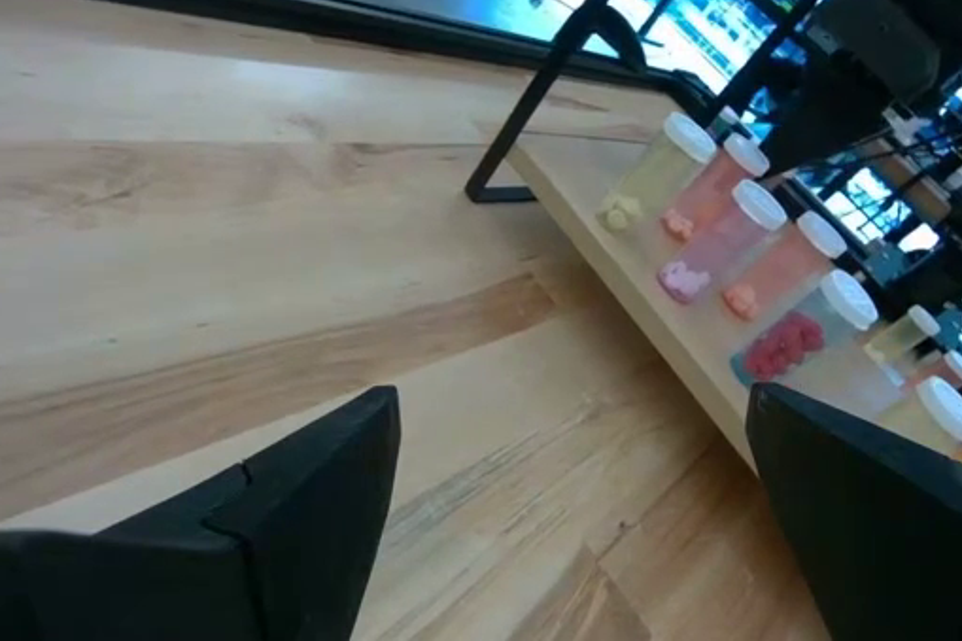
Input: Could you estimate how far the pink bottle near 715,256 is from the camera (centimeters)? Roughly is fine.
Output: Approximately 29 cm.
Input: How far ahead of the fingertips, along the approach axis, is the white cap near 845,294 (centimeters)? Roughly is fine.
Output: 14 cm or so.
Input: left or right of the jaws: the pink bottle near 715,256
Output: For the pink bottle near 715,256, it's right.
Input: Is the white cap near 845,294 left or right of the robot hand?
Output: Right, judging by the image.
